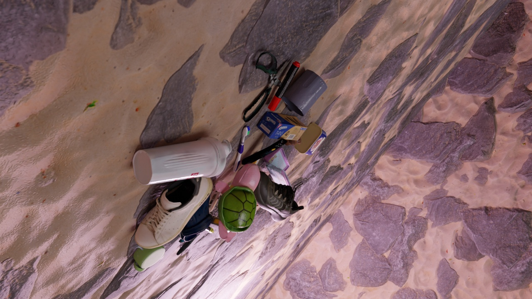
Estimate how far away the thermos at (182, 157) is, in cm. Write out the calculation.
Edge pixels: (132, 162), (231, 151)
Actual size across the view ~ 22.1 cm
Apparent size = sqrt((231 - 132)**2 + (162 - 151)**2) = 100 px
Focal length ~ 380 px
Depth = focal length * actual size / apparent size = 380 * 22.1 / 100 = 84.0 cm
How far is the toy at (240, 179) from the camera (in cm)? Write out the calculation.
Edge pixels: (254, 163), (221, 238)
Actual size across the view ~ 24.1 cm
Apparent size = sqrt((254 - 221)**2 + (238 - 163)**2) = 82 px
Depth = focal length * actual size / apparent size = 380 * 24.1 / 82 = 111.7 cm
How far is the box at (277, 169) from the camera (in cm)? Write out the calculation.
Edge pixels: (274, 150), (289, 185)
Actual size across the view ~ 13.4 cm
Apparent size = sqrt((289 - 274)**2 + (185 - 150)**2) = 38 px
Depth = focal length * actual size / apparent size = 380 * 13.4 / 38 = 134.0 cm
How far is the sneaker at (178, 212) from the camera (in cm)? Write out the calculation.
Edge pixels: (202, 176), (144, 248)
Actual size across the view ~ 22.3 cm
Apparent size = sqrt((202 - 144)**2 + (248 - 176)**2) = 92 px
Depth = focal length * actual size / apparent size = 380 * 22.3 / 92 = 92.1 cm
